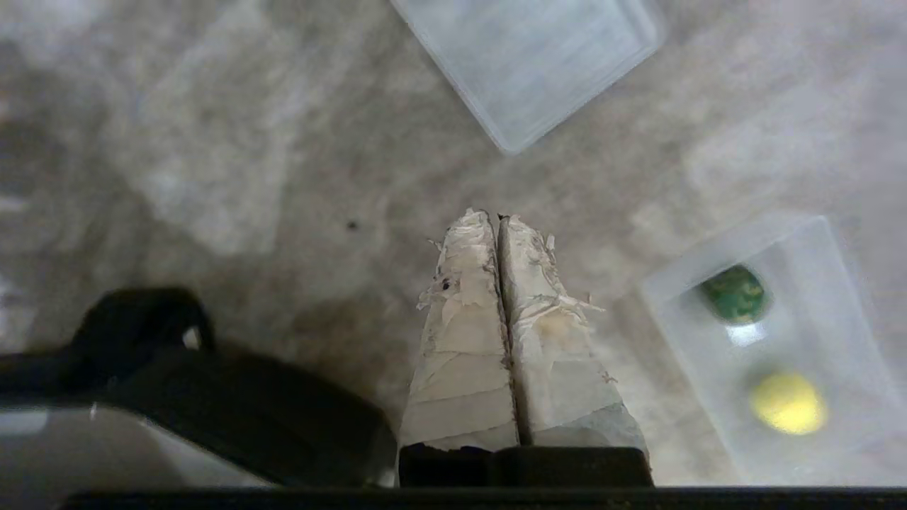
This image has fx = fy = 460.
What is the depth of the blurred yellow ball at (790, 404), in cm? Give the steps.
Actual span: about 6.5 cm
Endpoints: (770, 425), (811, 383)
Span in the image = sqrt((811 - 770)^2 + (425 - 383)^2) = 59 px
Distance = focal length * actual span / span in the image = 460 * 6.5 / 59 = 50.7 cm
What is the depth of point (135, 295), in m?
0.496
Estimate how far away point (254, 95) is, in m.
0.456
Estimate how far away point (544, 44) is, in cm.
43.0
